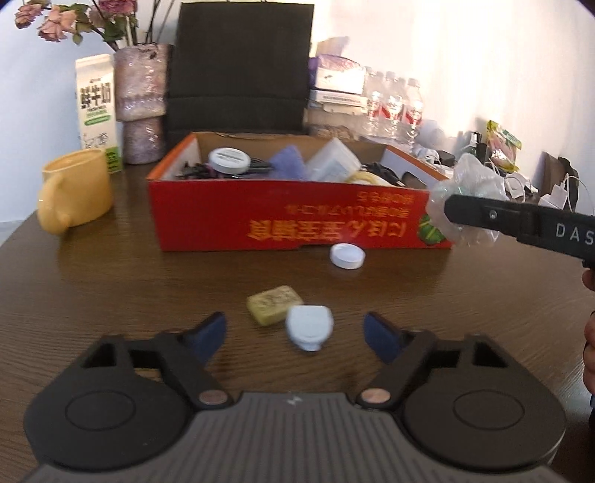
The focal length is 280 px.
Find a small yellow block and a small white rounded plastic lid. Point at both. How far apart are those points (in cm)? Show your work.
Small yellow block: pixel (269, 305), depth ≈ 18.4 cm
Small white rounded plastic lid: pixel (308, 324), depth ≈ 17.1 cm
Difference across the image ≈ 2.7 cm
Depth difference = 18.4 - 17.1 = 1.3 cm
Total distance = √(difference across the image² + depth difference²) = √(2.7² + 1.3²) = 3.0 cm
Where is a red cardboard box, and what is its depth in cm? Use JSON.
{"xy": [201, 215], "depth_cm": 22.5}
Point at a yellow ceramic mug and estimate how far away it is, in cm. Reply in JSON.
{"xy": [75, 195], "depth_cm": 24.6}
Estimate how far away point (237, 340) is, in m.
0.171
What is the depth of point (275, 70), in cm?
42.9
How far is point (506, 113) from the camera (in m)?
0.661
